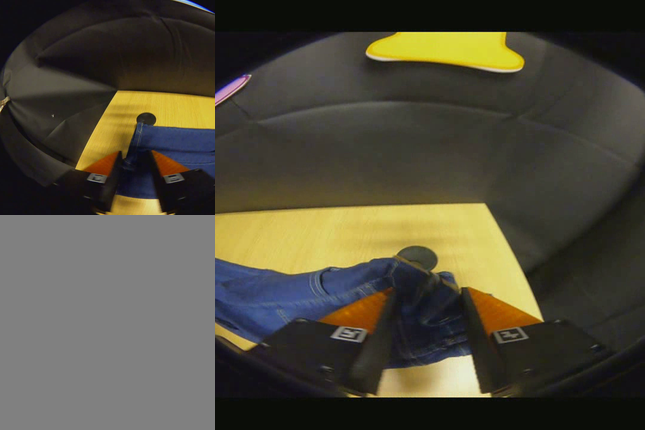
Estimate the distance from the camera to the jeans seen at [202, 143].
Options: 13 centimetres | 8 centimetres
13 centimetres
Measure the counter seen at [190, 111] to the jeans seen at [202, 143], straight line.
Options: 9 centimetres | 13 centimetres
13 centimetres
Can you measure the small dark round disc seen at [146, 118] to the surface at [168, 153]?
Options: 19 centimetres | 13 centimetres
13 centimetres
